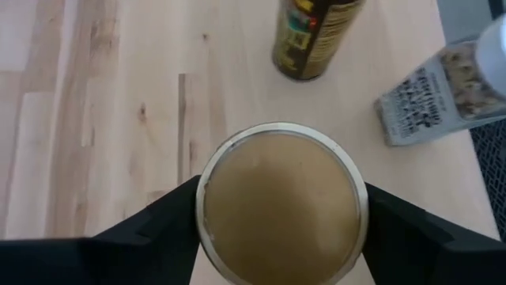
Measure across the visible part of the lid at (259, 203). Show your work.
True span ~ 5.7 cm
Edges: (197, 203), (367, 203)
Span in the image = 367 - 197 = 170 px
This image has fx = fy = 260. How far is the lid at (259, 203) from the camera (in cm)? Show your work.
Distance from the camera = focal length * true span / span in the image = 260 * 5.7 / 170 = 8.7 cm
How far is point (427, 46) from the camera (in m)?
0.221
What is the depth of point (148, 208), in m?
0.074
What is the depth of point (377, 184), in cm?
19.7
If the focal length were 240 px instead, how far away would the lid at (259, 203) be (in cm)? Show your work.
Distance from the camera = focal length * true span / span in the image = 240 * 5.7 / 170 = 8.0 cm
